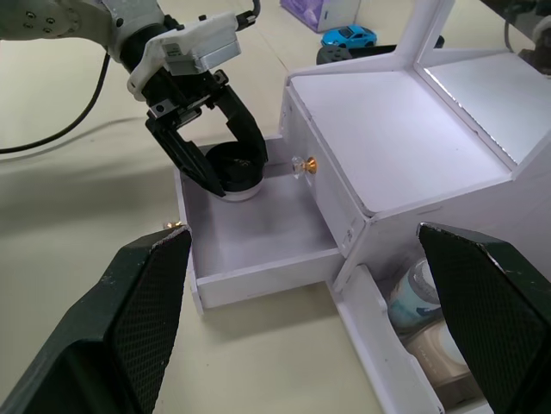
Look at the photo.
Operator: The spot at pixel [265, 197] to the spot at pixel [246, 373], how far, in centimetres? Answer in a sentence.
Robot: I'd say 16.5 cm.
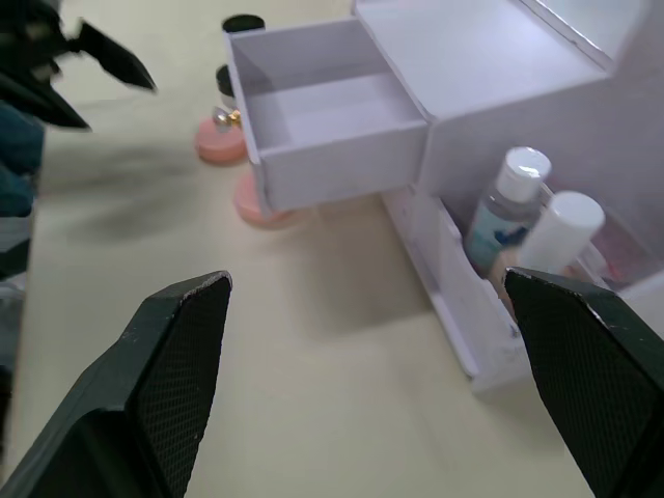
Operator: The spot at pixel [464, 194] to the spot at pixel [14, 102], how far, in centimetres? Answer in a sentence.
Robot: I'd say 32.8 cm.
